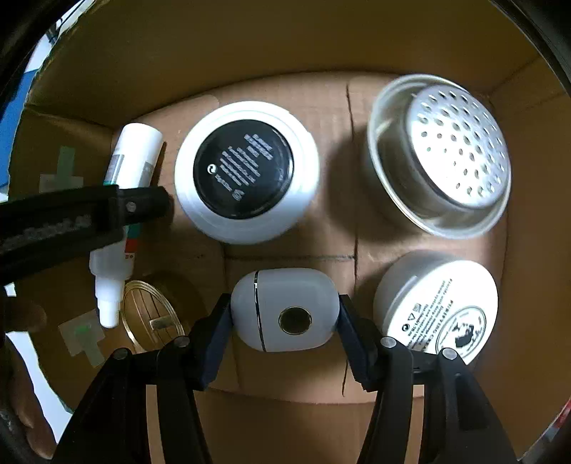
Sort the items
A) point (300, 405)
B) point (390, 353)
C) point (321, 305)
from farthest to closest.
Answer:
1. point (300, 405)
2. point (321, 305)
3. point (390, 353)

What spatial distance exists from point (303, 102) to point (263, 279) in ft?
0.31

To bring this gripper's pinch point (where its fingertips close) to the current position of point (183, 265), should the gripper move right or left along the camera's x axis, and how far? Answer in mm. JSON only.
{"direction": "left", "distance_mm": 68}

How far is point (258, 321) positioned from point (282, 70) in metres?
0.13

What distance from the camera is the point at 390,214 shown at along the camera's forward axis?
0.10 m

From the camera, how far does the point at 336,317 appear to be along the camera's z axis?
9.5cm

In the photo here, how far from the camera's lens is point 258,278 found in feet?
0.32

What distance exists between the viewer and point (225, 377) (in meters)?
0.14

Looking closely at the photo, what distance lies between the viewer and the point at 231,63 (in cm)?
8.7

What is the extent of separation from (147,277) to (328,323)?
126 mm

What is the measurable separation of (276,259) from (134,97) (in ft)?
0.47

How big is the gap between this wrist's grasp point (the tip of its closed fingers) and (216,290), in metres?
0.04

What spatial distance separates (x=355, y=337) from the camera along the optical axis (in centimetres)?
7.8

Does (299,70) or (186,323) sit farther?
(186,323)

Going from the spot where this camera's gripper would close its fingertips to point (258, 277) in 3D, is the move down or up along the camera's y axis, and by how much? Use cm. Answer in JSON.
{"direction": "up", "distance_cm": 2.1}

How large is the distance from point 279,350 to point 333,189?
84 mm

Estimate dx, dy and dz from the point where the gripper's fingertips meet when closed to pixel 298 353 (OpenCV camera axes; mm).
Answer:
(8, 36, 0)

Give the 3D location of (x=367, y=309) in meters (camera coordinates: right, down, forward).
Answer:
(0.049, 0.040, 0.118)

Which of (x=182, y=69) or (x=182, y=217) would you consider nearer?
(x=182, y=69)

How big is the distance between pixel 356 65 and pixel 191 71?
0.302ft

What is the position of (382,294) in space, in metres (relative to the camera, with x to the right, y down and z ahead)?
(0.052, 0.028, 0.106)

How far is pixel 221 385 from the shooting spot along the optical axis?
0.475 feet

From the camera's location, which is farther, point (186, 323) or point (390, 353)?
point (186, 323)

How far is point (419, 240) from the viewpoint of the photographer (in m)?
0.11

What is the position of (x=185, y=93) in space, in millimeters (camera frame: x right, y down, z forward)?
(-65, -97, 108)

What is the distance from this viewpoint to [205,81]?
0.10 m

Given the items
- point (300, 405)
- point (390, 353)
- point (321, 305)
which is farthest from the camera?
point (300, 405)
